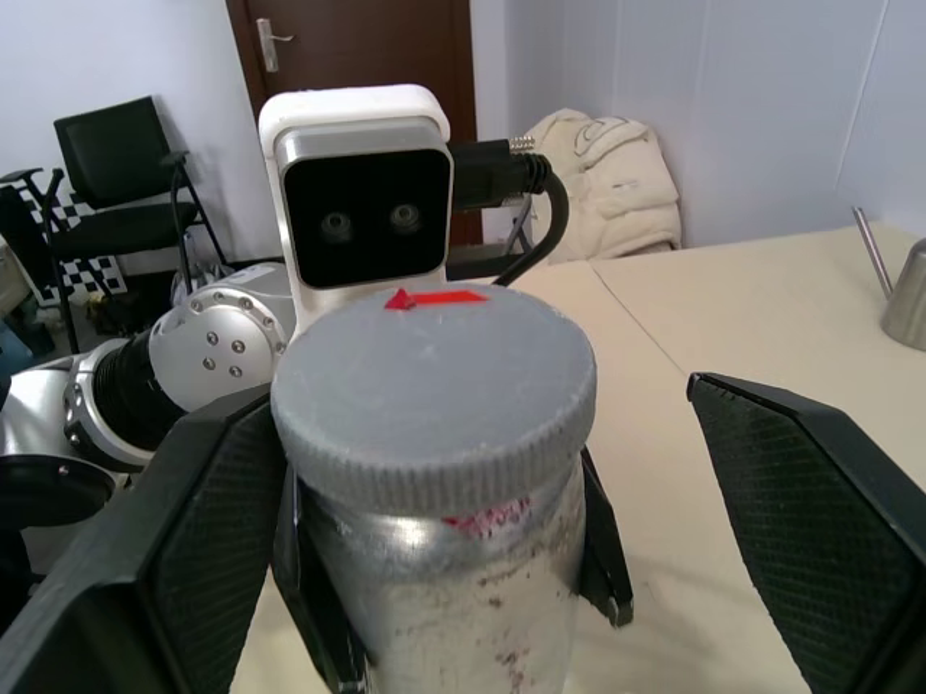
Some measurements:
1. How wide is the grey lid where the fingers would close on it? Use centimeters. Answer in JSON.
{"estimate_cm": 4.5}
